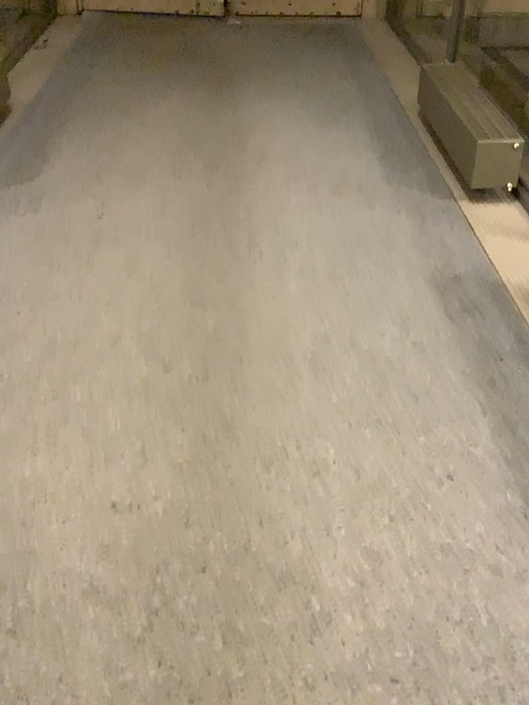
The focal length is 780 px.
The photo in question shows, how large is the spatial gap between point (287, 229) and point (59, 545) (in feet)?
5.58

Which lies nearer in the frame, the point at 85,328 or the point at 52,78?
the point at 85,328

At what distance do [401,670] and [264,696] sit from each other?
0.27 metres

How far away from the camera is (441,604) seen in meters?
1.68

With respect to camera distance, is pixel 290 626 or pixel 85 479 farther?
pixel 85 479

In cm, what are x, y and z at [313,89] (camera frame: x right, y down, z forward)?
(29, -159, 464)

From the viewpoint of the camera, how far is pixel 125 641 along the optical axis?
5.26ft

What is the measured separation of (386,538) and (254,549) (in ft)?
1.01

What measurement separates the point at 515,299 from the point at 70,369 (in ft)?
4.96

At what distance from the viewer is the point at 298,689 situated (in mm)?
1521

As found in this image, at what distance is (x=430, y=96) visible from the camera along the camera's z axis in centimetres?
397

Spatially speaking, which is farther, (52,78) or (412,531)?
(52,78)

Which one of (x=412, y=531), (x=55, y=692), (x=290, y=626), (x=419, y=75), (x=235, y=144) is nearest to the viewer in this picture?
(x=55, y=692)

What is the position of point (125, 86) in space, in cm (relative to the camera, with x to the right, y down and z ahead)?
(-83, -159, 459)

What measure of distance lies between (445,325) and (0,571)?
1.53 metres

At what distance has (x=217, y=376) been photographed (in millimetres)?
2306

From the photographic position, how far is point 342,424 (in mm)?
2142

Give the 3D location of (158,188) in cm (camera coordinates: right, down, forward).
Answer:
(-47, -72, 341)

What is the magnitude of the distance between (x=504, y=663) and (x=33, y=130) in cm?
340

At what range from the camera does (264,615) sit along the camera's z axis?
1653mm

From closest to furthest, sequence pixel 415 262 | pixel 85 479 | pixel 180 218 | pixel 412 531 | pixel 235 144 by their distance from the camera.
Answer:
pixel 412 531, pixel 85 479, pixel 415 262, pixel 180 218, pixel 235 144

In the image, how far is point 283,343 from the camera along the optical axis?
245 cm

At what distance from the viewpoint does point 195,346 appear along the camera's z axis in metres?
2.43
